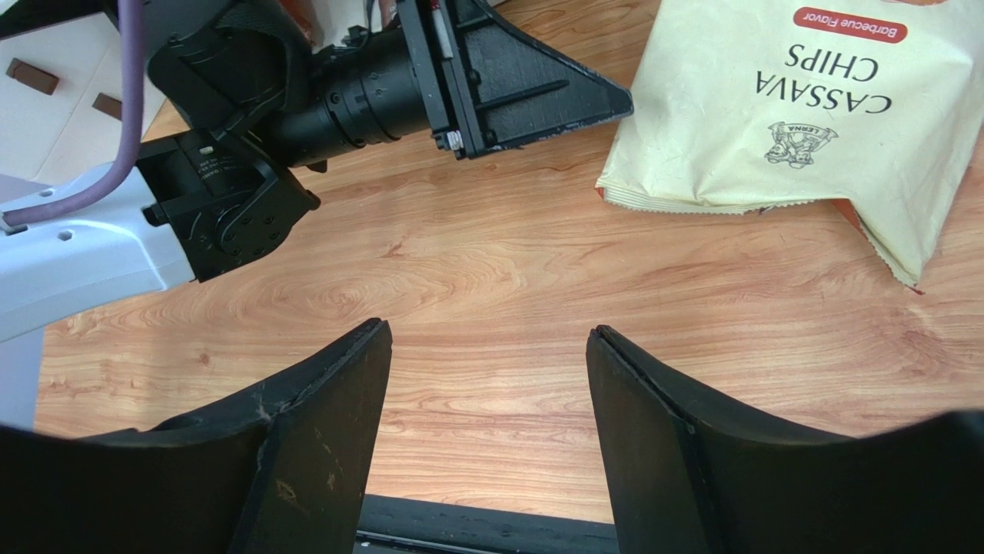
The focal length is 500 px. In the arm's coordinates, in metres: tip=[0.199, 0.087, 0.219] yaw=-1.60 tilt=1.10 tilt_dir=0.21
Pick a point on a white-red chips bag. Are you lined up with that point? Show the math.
White-red chips bag: at (811, 101)
Spot straight below the gripper: (619, 345)
Error right in the image ≈ 0.115 m
Error up in the image ≈ 0.122 m
Image right, in the arm's axes = (cos(yaw), sin(yaw)) = (cos(-1.60), sin(-1.60)) = (-0.029, -1.000)
Image up, in the arm's axes = (-sin(yaw), cos(yaw)) = (1.000, -0.029)
Move = error right * image right + error up * image up = 0.115 * (-0.029, -1.000) + 0.122 * (1.000, -0.029) = (0.119, -0.119) m
Goal = tip + move = (0.199, 0.087) + (0.119, -0.119) = (0.318, -0.032) m
Length of the move = sqrt(0.119^2 + (-0.119)^2) = 0.168 m
Lined up (within 0.02 m)? 0.168 >= 0.02, so no
